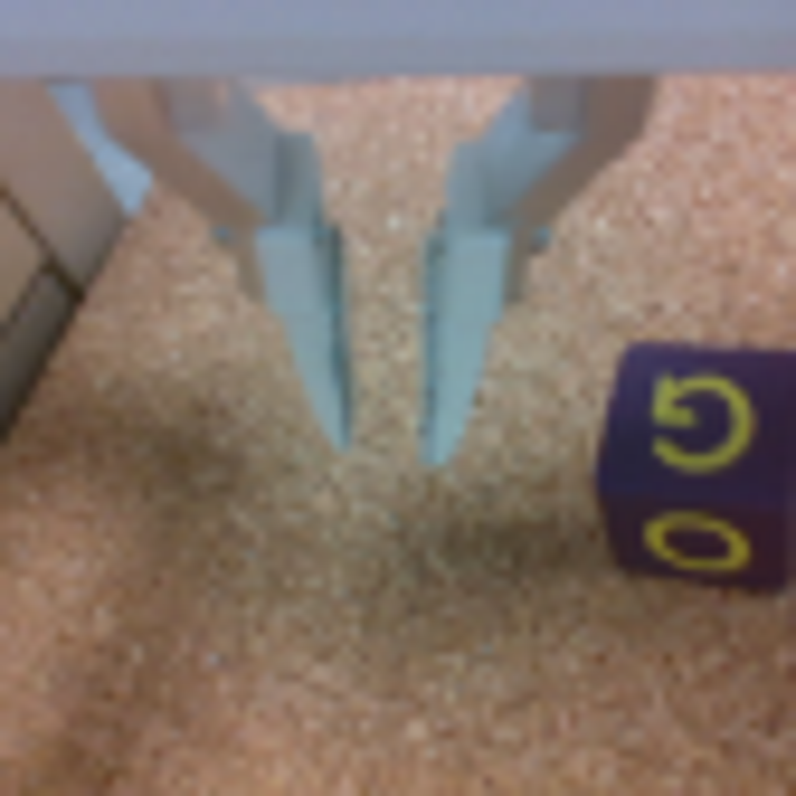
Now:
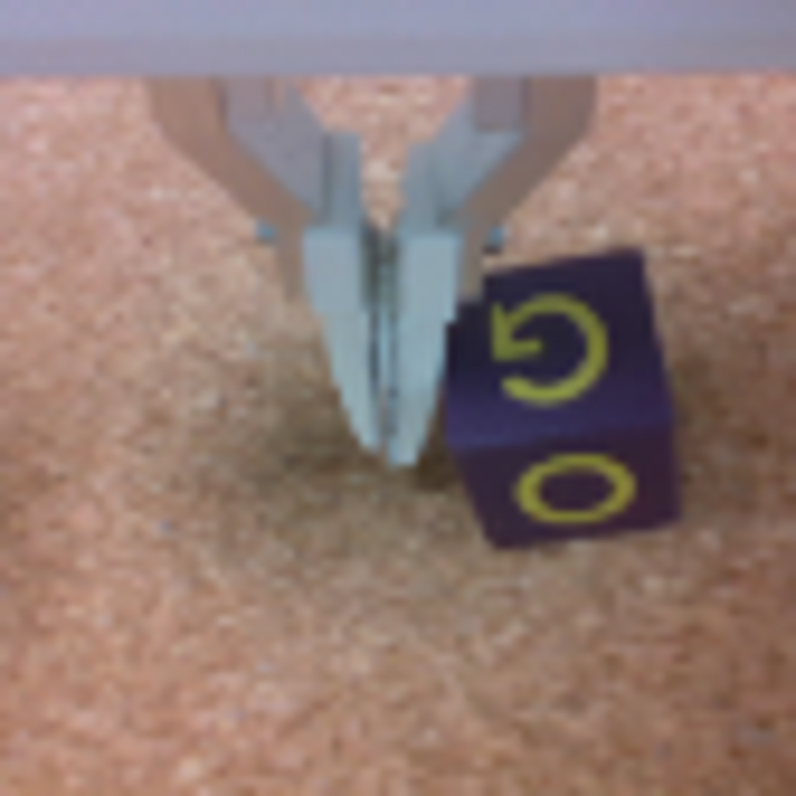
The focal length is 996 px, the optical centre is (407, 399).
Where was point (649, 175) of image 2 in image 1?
out of view
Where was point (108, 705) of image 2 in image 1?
[342, 665]
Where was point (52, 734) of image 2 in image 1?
[292, 681]
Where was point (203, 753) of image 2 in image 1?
[425, 718]
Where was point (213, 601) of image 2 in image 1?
[436, 591]
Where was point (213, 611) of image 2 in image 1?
[436, 599]
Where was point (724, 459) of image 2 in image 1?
out of view
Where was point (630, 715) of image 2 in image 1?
out of view
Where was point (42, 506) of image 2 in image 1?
[286, 487]
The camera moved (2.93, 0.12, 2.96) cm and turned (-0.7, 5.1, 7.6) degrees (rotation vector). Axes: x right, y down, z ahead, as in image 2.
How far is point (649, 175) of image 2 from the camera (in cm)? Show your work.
Same point in image 1: out of view, so can't triangulate
Estimated depth: about 21.9 cm
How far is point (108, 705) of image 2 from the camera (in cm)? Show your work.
Same point in image 1: (342, 665)
Lens distortion: small
Corrected for the turn = (342, 665) rotated by (0.7, -5.1, -7.6) degrees = (288, 666)
Shift in x = 288 - 108 = 180 px
Pixels from centre = 288 - 407 = -119 px
Depth = (focal length * move right - pixels from centre * move ahead) / shift = (996 * 2.93 - (-119) * 2.96) / 180 = (2918.28 - (-352.24)) / 180 = 3270.52 / 180 = 18.2 cm
